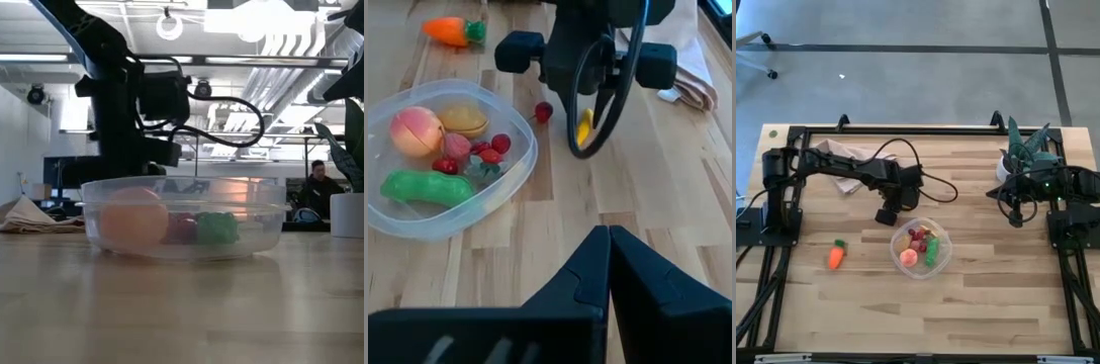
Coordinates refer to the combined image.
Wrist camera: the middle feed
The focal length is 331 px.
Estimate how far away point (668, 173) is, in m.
0.370
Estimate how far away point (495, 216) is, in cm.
31.9
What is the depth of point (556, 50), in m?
0.265
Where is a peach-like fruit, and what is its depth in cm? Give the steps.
Location: (415, 129)
Opposite edges: (404, 108), (428, 155)
Apparent size = √((428 - 404)² + (155 - 108)²) = 53 px
Physical size ≈ 5.2 cm
Depth = focal length · physical size / apparent size = 331 · 5.2 / 53 = 32.5 cm
